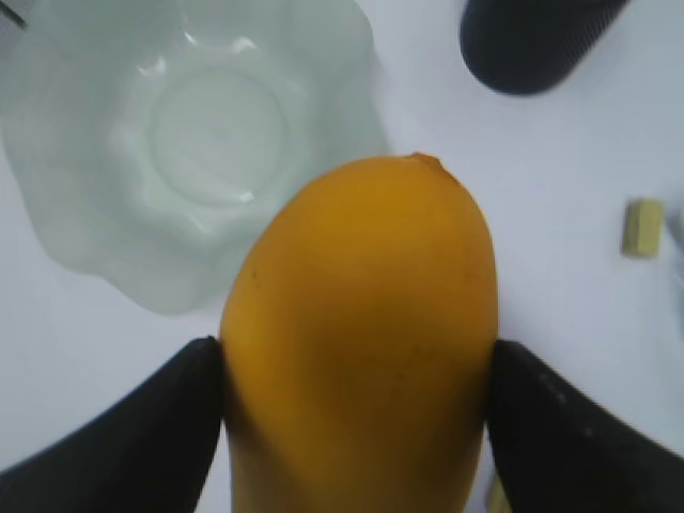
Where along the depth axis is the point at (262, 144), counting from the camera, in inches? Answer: The point at (262, 144) sits about 12.8 in away.
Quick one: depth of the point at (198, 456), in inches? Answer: 4.1 in, roughly.
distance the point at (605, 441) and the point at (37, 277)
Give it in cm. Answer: Around 33.6 cm, point to point.
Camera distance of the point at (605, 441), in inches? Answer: I'd say 3.1 in.
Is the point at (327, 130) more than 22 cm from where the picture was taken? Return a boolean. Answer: true
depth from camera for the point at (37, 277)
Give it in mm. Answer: Estimated at 326 mm.
